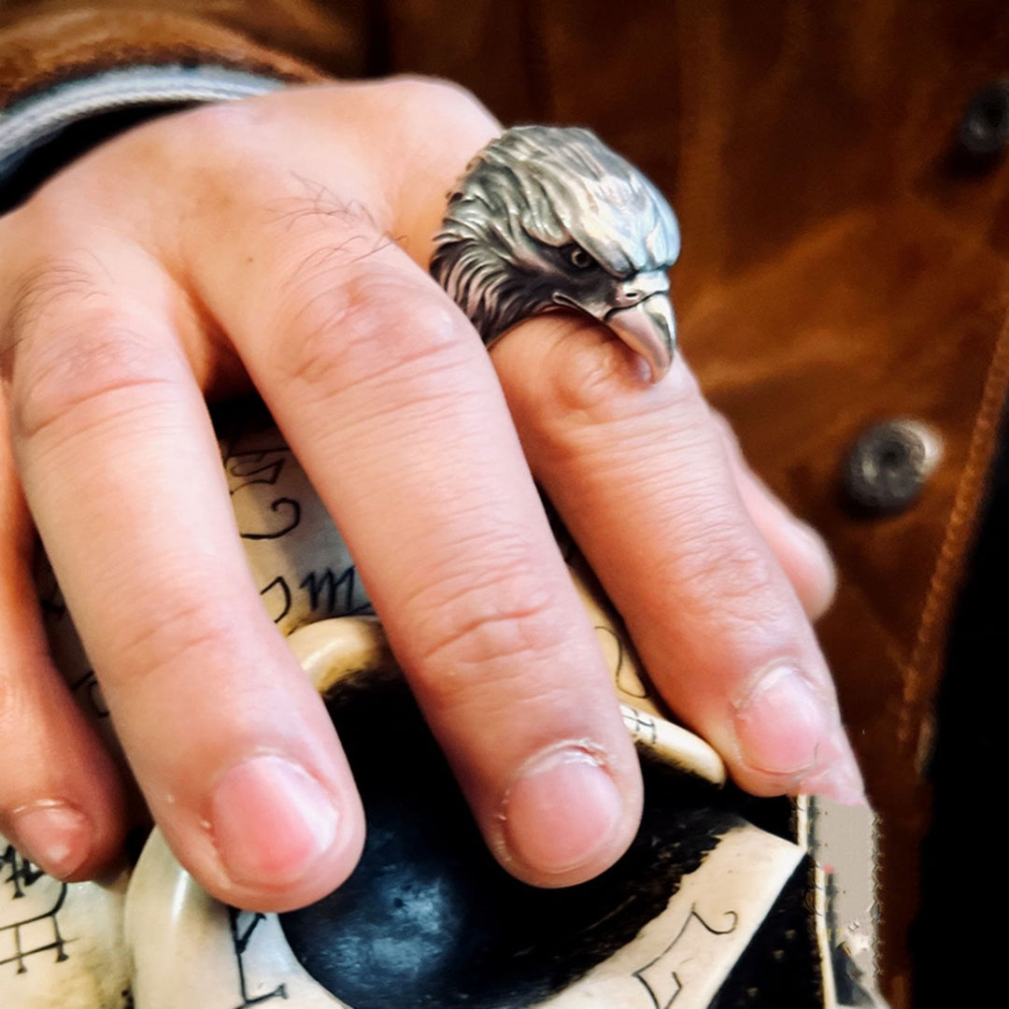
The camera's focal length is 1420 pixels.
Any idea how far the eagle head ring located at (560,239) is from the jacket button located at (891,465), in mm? Around 97mm.
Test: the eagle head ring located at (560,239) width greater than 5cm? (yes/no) No
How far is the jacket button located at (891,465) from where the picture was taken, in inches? 9.1in from the camera.
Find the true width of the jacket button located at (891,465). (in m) It measures about 0.017m.
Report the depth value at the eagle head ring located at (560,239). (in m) 0.157m from the camera.
